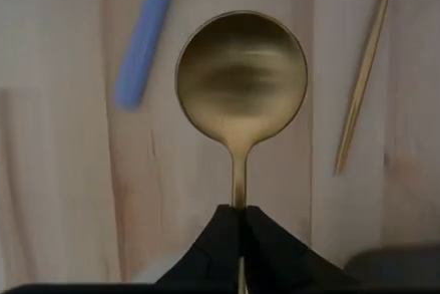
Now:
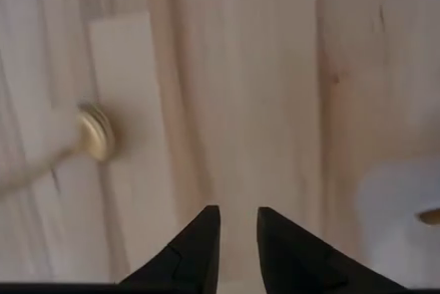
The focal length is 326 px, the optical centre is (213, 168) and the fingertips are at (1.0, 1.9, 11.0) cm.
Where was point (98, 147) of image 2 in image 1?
out of view
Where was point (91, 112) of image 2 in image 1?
out of view
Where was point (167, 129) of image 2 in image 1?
[0, 218]
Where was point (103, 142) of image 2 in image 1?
out of view
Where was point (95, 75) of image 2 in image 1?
out of view
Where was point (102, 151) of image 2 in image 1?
out of view
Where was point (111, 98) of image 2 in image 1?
out of view
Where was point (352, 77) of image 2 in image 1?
[137, 192]
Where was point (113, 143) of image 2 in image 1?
out of view
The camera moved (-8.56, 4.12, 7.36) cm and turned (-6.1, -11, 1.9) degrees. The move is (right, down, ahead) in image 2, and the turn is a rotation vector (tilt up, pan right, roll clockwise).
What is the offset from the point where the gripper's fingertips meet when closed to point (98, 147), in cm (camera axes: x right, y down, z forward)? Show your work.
In image 1: out of view, so can't triangulate
Estimated depth ~ 21.5 cm
Right of the camera = (x - centre x) * depth / focal length = (98 - 213) * 21.5 / 326 = -7.6 cm
Down from the camera = (y - centre y) * depth / focal length = (147 - 168) * 21.5 / 326 = -1.4 cm
Offset = (right, down, depth) - fingertips = (-7.6, -1.4, 21.5) - (1.0, 1.9, 11.0) = (-8.6, -3.3, 10.5) cm
Would closing now pinch that exact spot? no
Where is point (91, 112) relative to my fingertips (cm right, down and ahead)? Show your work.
In image 1: out of view, so can't triangulate
Estimated depth ~ 21.4 cm
Right of the camera = (x - centre x) * depth / focal length = (91 - 213) * 21.4 / 326 = -8.0 cm
Down from the camera = (y - centre y) * depth / focal length = (112 - 168) * 21.4 / 326 = -3.7 cm
Offset = (right, down, depth) - fingertips = (-8.0, -3.7, 21.4) - (1.0, 1.9, 11.0) = (-9.0, -5.6, 10.4) cm
Would closing now pinch that exact spot? no
